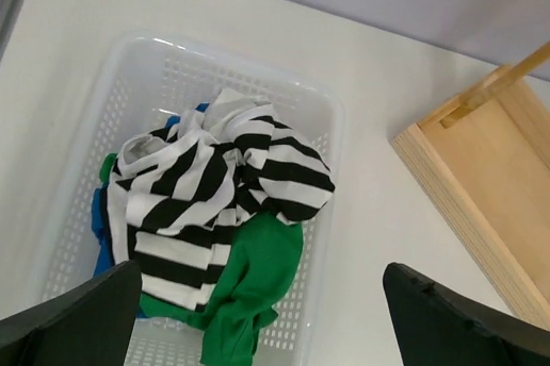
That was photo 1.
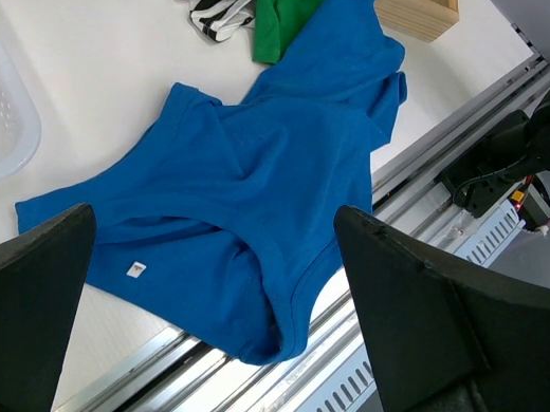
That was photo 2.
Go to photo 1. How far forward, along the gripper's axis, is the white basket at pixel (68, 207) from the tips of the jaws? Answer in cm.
17.4
